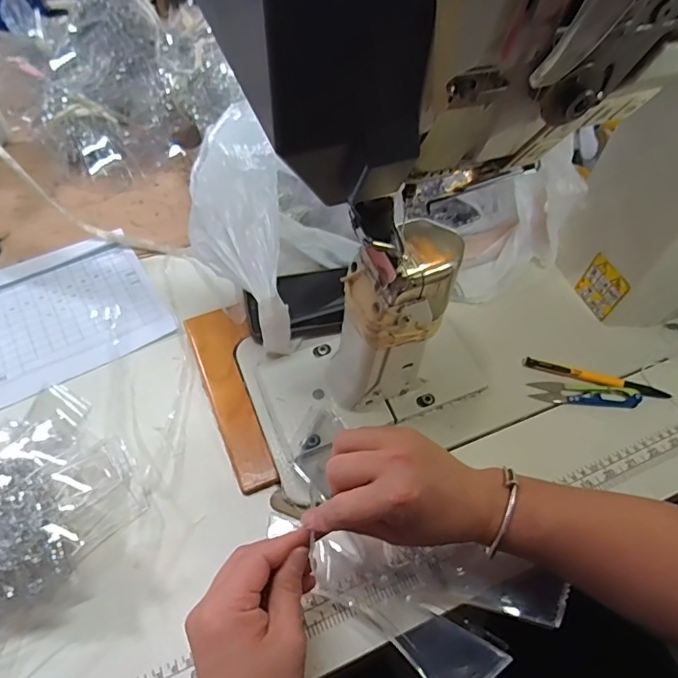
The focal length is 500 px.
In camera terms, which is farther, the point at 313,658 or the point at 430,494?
the point at 313,658

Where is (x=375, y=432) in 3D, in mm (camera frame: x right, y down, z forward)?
(25, 64, 340)

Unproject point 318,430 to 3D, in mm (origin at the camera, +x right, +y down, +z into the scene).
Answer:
(-18, 80, 437)

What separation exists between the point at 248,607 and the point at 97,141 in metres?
0.68

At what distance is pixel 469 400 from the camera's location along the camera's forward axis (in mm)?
471

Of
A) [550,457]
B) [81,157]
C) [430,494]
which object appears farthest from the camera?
[81,157]

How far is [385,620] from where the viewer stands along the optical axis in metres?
0.35

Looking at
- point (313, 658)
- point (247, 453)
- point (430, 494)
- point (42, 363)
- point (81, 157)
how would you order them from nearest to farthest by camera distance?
point (430, 494) < point (313, 658) < point (247, 453) < point (42, 363) < point (81, 157)

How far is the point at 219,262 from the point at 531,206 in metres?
0.35

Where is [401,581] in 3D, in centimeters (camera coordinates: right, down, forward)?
(4.7, 18.1, 36.7)

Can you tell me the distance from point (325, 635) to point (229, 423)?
0.622 feet

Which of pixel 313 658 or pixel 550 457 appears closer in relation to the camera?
pixel 313 658

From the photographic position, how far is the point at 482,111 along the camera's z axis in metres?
0.22

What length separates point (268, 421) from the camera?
1.490 feet

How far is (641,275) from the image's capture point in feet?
1.68

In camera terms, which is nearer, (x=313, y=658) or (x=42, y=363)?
(x=313, y=658)

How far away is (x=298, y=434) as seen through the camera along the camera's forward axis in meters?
0.44

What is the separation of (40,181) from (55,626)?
0.61 metres

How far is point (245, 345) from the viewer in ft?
1.62

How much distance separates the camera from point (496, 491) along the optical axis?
33.1 centimetres

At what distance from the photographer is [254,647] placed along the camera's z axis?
10.80 inches

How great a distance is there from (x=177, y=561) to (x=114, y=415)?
0.15 metres

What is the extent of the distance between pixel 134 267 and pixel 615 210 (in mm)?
526
